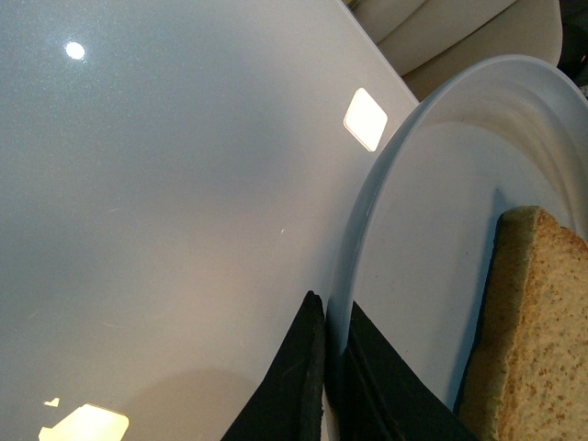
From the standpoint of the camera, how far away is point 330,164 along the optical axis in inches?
19.00

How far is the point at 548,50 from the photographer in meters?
0.577

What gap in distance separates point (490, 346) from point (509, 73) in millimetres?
101

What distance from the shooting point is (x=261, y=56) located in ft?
1.423

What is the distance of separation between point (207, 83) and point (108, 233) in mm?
187

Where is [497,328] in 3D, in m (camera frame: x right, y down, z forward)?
(0.075, 0.038, 0.134)

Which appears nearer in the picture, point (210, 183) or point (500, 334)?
point (500, 334)

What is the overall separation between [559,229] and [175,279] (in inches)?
11.85

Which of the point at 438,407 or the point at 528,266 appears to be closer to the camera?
the point at 438,407

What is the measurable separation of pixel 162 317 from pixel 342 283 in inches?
11.46

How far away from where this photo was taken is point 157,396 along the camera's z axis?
0.325m

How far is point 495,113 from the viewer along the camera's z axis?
146 millimetres

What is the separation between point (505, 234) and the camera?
15.3cm

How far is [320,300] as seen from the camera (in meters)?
0.091

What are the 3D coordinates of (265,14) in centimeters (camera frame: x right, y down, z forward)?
(-3.4, -25.7, 44.3)

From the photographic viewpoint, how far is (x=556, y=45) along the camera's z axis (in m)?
0.574

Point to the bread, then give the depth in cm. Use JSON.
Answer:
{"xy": [533, 340], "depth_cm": 13.0}
